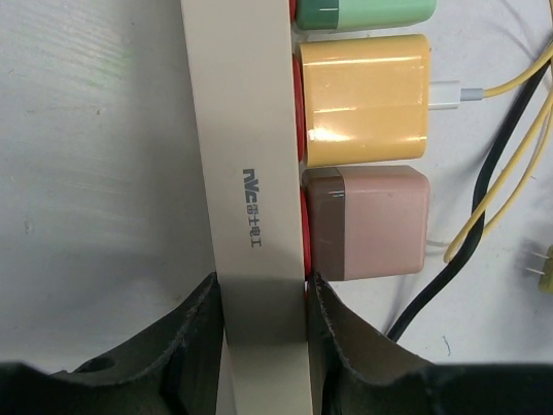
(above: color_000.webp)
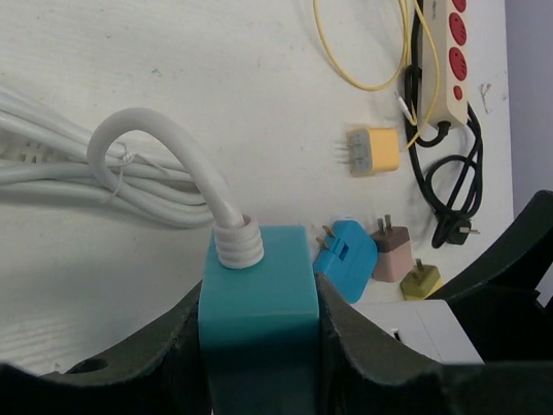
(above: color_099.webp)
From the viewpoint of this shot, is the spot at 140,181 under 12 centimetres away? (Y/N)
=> N
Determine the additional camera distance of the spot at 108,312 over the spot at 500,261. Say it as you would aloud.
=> six centimetres
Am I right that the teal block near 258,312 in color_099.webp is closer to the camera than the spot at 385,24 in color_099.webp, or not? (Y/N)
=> Y
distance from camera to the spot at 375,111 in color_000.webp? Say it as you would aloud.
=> thirteen centimetres
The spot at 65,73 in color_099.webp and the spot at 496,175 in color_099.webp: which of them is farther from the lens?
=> the spot at 496,175 in color_099.webp
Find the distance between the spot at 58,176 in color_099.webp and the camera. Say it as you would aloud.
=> twenty-two centimetres
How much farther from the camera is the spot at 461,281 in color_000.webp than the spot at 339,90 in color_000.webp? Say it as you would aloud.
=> fifteen centimetres
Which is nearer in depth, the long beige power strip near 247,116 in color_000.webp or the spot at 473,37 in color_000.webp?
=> the long beige power strip near 247,116 in color_000.webp
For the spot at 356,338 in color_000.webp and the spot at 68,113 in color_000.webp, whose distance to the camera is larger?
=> the spot at 68,113 in color_000.webp
